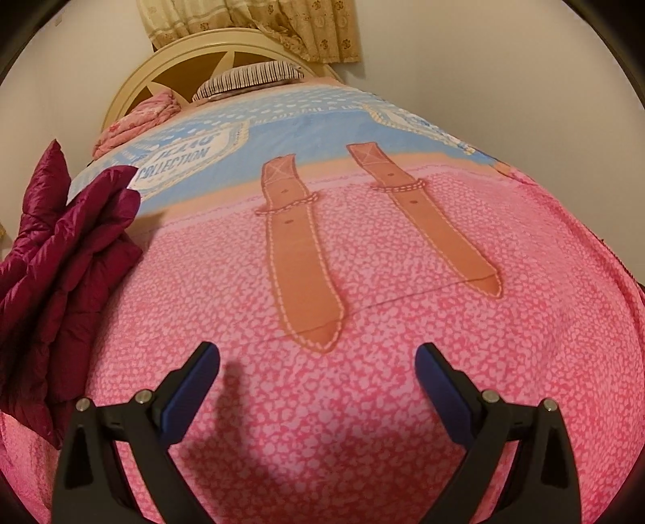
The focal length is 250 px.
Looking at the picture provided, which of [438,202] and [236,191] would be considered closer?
[438,202]

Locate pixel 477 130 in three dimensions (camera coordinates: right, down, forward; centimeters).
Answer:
(93.4, -83.3, 102.3)

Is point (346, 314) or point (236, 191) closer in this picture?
point (346, 314)

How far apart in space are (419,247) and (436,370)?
109 millimetres

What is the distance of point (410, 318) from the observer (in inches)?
5.31

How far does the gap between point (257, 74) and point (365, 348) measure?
1467 millimetres

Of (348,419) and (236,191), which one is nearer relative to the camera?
(348,419)

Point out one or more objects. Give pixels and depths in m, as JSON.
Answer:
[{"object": "bed", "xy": [363, 383], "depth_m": 0.115}]

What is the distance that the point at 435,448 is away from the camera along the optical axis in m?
0.084

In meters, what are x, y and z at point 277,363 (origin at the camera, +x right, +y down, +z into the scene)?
(-0.021, 0.047, 0.126)

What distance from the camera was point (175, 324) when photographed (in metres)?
0.150

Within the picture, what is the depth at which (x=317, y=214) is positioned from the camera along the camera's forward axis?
0.696ft

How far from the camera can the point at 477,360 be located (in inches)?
4.33

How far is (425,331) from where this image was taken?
0.128 m

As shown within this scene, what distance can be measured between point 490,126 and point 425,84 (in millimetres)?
689

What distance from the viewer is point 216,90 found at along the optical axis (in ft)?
3.305

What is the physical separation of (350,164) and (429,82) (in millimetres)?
1704

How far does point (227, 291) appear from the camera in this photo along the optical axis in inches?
6.49
